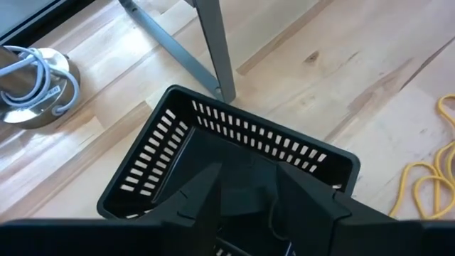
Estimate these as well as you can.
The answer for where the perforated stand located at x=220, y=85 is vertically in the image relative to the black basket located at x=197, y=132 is up.
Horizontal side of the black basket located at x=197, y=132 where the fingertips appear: right
